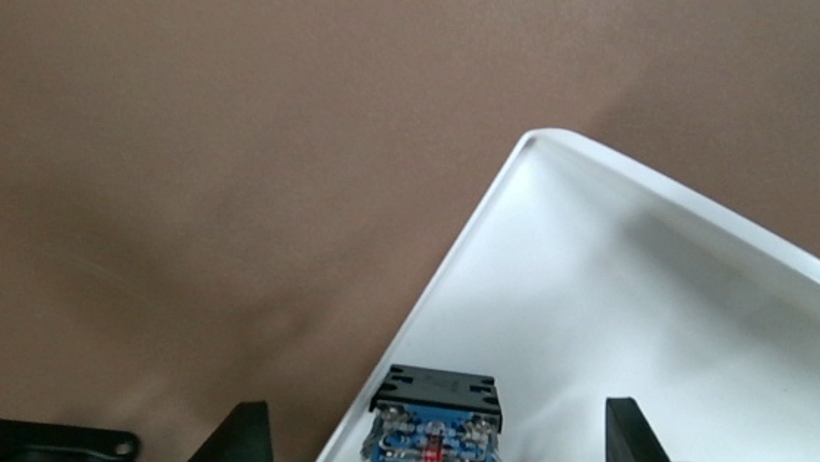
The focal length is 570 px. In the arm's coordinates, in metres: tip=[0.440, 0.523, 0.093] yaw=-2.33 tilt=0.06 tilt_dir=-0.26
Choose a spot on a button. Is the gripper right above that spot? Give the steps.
Button: at (428, 456)
Where the gripper would land: (455, 326)
Gap right in the picture ≈ -0.004 m
Gap up in the picture ≈ -0.020 m
Picture right, in the arm's axes = (cos(yaw), sin(yaw)) = (cos(-2.33), sin(-2.33)) = (-0.688, -0.725)
Picture up, in the arm's axes = (-sin(yaw), cos(yaw)) = (0.725, -0.688)
Move = gap right × picture right + gap up × picture up = -0.004 × (-0.688, -0.725) + (-0.020) × (0.725, -0.688) = (-0.012, 0.017) m
Target = tip + move = (0.440, 0.523) + (-0.012, 0.017) = (0.428, 0.540) m
Length of the move = √((-0.012)² + 0.017²) = 0.021 m
Lined up (within 0.02 m)? 0.021 ≥ 0.02, so no
